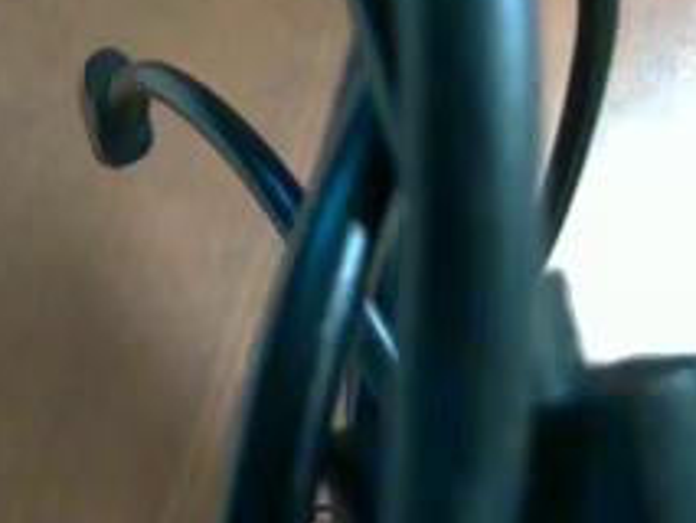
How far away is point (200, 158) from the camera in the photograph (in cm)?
49.2

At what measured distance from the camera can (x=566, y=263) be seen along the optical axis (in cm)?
49.8

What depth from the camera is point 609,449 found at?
8.3 centimetres

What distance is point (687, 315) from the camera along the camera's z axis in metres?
0.495

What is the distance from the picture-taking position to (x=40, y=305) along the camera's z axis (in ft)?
1.481

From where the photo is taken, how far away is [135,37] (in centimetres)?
51.6

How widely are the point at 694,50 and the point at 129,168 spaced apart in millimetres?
292

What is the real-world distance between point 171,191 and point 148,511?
0.147 m

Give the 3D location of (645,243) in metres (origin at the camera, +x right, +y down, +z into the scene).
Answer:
(0.139, -0.008, 0.508)

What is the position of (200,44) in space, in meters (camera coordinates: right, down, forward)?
(-0.071, -0.104, 0.519)

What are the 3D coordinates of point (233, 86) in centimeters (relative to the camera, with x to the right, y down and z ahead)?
(-5.5, -8.2, 51.2)

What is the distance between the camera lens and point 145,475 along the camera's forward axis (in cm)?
42.7

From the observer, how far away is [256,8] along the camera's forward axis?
0.533 m

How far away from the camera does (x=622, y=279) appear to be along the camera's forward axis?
49.7 centimetres

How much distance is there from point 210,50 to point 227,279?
0.395ft

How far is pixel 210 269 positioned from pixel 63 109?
0.105 metres

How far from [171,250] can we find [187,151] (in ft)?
0.165
